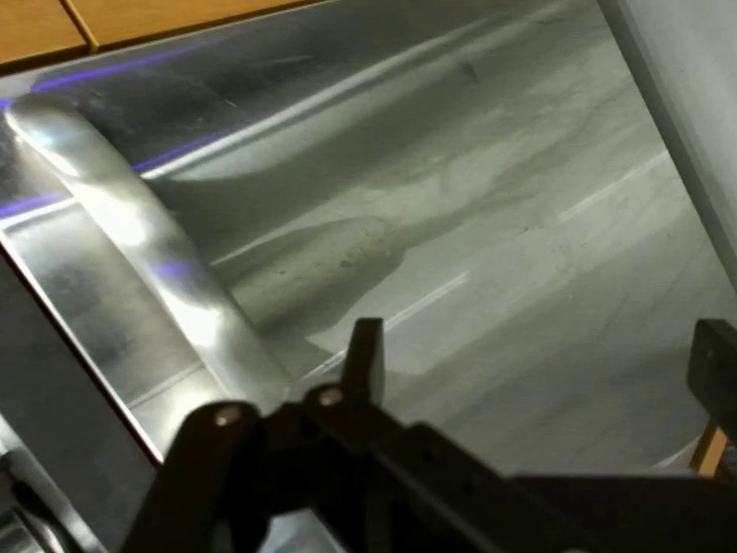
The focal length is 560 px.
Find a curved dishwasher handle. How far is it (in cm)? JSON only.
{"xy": [90, 167], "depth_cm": 27.5}
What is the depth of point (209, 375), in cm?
32.0
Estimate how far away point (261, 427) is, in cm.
10.8
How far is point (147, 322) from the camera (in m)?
0.306
